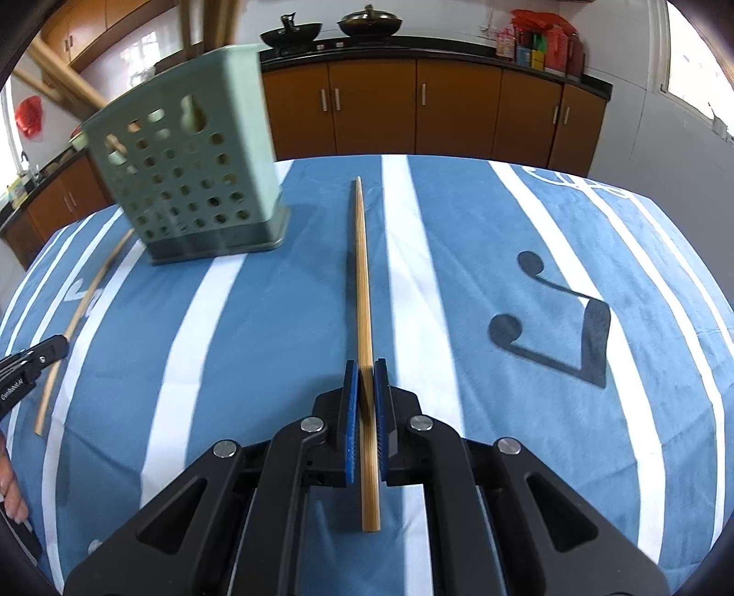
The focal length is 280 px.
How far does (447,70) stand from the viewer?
926 mm

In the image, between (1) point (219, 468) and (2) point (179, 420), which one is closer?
(1) point (219, 468)

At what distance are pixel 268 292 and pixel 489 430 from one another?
147mm

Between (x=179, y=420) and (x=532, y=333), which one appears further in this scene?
(x=532, y=333)

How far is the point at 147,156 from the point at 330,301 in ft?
0.522

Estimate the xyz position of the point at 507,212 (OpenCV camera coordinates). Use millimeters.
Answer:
(126, -76, 225)

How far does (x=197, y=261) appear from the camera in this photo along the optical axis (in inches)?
7.76

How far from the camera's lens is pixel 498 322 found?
149 millimetres

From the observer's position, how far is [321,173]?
10.87 inches

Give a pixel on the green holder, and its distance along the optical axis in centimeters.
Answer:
(187, 179), 14.7 centimeters

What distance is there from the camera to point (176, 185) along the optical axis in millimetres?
149

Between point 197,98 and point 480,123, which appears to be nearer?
point 197,98

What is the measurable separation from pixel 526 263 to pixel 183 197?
24.8cm

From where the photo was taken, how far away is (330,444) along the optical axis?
6.9cm

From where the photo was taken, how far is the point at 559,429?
0.105 metres

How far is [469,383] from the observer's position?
0.127m

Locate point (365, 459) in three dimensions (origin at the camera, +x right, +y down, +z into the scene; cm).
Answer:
(0.0, 6.7, 10.3)

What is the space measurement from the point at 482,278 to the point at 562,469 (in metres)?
0.125
